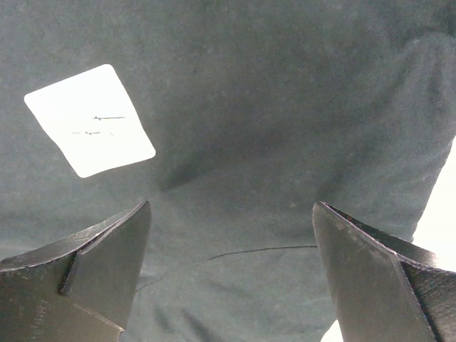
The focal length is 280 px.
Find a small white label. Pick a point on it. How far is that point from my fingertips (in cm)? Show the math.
Where the fingertips would meet: at (231, 209), depth ≈ 14.9 cm
Small white label: at (86, 112), depth ≈ 14.0 cm
Forward = object depth − fingertip depth = 14.0 − 14.9 = -0.9 cm
Right of the fingertips ≈ -7.2 cm
Down from the fingertips ≈ -5.0 cm
Total distance = √(forward² + right² + down²) = √((-0.9)² + (-7.2)² + (-5.0)²) = 8.8 cm
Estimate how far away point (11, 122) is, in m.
0.14
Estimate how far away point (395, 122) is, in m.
0.13
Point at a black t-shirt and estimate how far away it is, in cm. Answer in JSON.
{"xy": [278, 107], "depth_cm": 13.4}
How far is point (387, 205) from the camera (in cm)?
16.1
